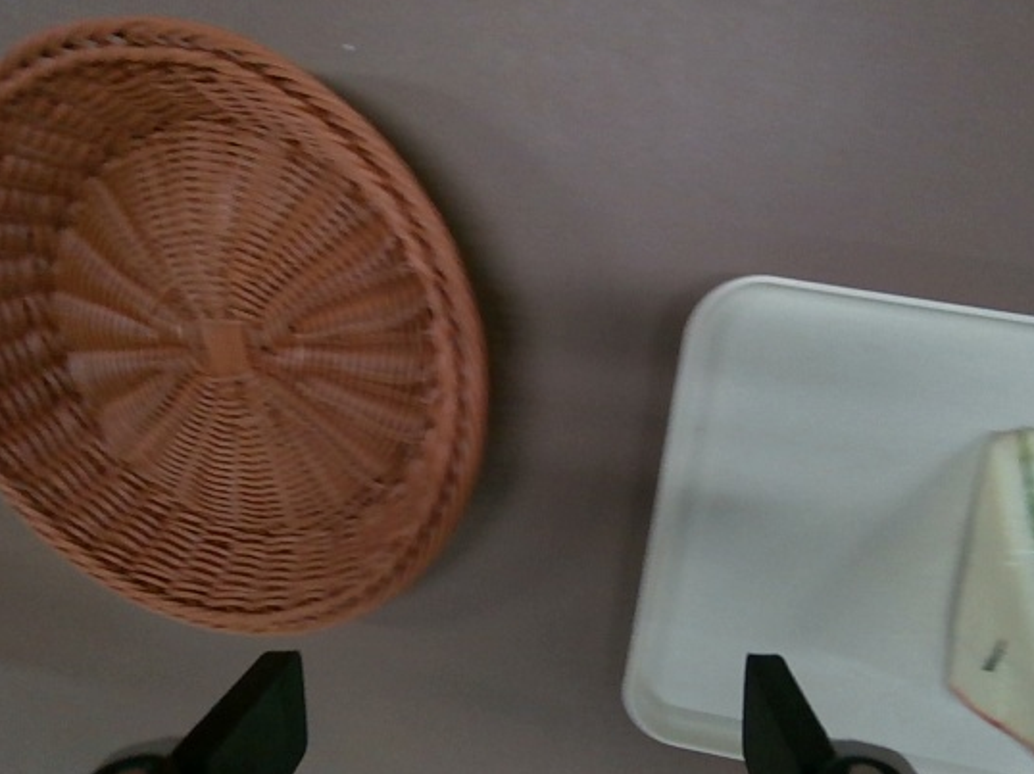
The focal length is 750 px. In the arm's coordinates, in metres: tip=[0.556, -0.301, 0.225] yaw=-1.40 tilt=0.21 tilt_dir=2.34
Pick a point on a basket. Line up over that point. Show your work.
Basket: pixel (227, 356)
Where the gripper would land: (634, 405)
Offset right in the picture ≈ -0.212 m
Offset up in the picture ≈ 0.023 m
Picture right, in the arm's axes = (cos(yaw), sin(yaw)) = (cos(-1.40), sin(-1.40)) = (0.170, -0.985)
Picture up, in the arm's axes = (-sin(yaw), cos(yaw)) = (0.985, 0.170)
Move = offset right * picture right + offset up * picture up = -0.212 * (0.170, -0.985) + 0.023 * (0.985, 0.170) = (-0.013, 0.213) m
Goal = tip + move = (0.556, -0.301) + (-0.013, 0.213) = (0.543, -0.088) m
Length of the move = sqrt((-0.013)^2 + 0.213^2) = 0.213 m
Lined up before moving (within 0.02 m)? 0.213 >= 0.02, so no
